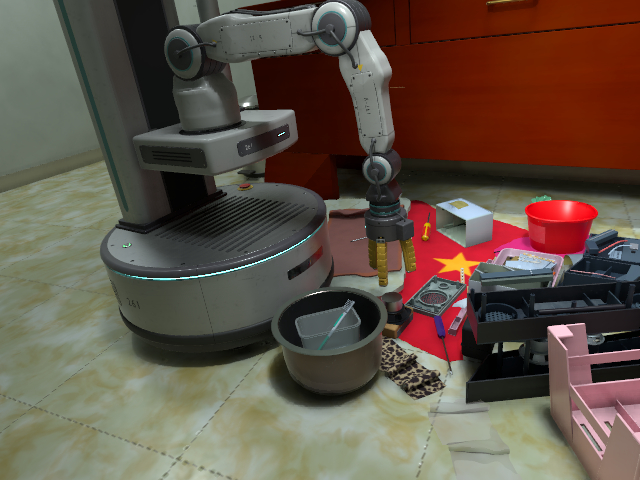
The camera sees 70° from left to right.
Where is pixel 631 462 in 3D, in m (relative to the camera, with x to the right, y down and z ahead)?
(0.380, 0.271, 0.558)

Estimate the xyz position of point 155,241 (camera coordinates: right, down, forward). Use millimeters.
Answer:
(-387, 4, 1077)

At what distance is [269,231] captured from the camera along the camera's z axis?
41.19 inches

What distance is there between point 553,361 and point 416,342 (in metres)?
0.319

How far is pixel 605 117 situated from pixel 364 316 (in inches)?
34.51

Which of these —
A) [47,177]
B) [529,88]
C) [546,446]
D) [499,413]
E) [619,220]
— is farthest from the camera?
[47,177]

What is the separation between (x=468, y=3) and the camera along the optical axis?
1312mm

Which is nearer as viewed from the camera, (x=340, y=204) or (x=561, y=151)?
(x=561, y=151)

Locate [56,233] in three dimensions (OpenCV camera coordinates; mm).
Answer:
(-1120, -28, 1943)

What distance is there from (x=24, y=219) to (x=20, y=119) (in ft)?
3.013

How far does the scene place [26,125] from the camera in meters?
2.762

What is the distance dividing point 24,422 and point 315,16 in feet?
3.212

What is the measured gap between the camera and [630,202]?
5.054 ft

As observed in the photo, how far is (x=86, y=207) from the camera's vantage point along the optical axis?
223.0cm

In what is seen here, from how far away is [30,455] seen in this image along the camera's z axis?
0.854 metres

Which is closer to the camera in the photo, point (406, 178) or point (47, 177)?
point (406, 178)

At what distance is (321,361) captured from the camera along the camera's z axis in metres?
0.838

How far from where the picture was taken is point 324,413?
861 millimetres

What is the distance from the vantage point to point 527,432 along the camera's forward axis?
2.527ft

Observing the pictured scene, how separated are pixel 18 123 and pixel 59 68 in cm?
43.9

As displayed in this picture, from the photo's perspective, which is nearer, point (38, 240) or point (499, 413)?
point (499, 413)

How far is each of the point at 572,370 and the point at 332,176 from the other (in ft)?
4.065

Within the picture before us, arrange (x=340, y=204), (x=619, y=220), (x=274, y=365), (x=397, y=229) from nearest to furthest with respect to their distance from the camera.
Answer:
(x=397, y=229)
(x=274, y=365)
(x=619, y=220)
(x=340, y=204)
